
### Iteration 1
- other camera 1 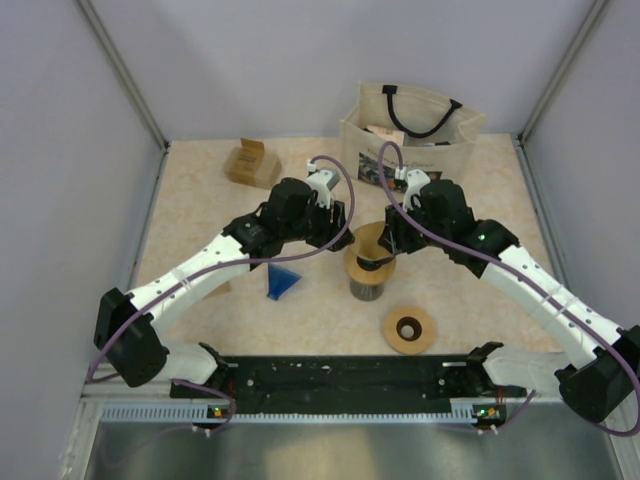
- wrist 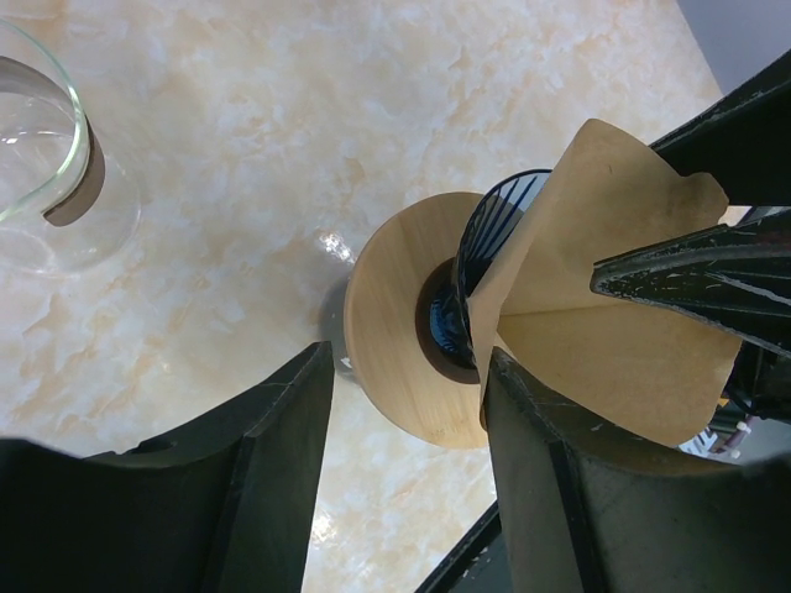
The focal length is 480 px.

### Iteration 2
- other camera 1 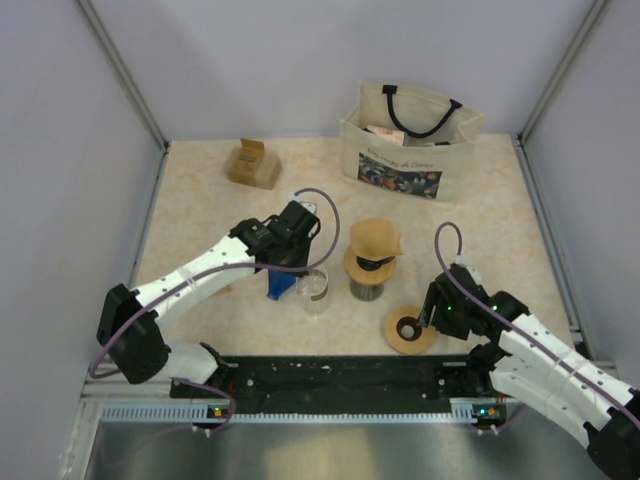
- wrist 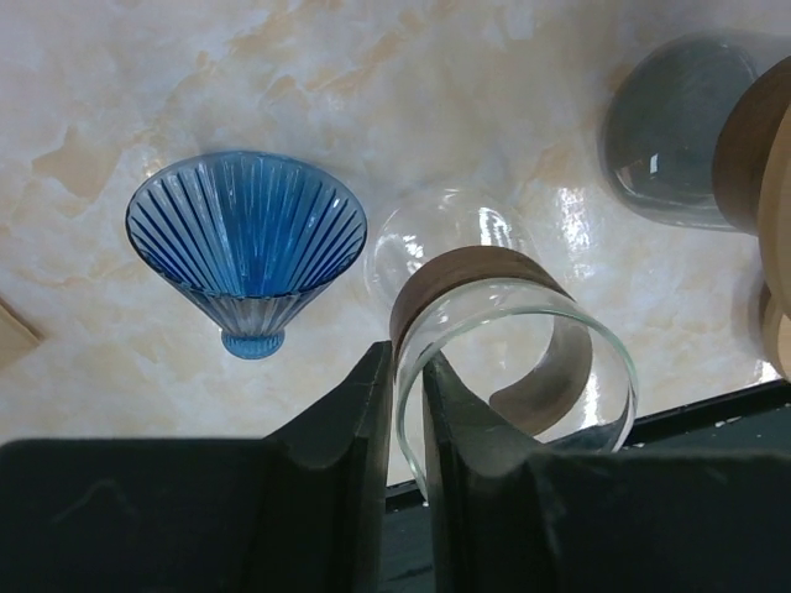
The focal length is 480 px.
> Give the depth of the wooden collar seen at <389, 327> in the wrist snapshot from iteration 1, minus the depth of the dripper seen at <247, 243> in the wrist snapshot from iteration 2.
-1.3 in.
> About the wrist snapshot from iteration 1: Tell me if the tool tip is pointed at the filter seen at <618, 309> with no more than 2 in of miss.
No.
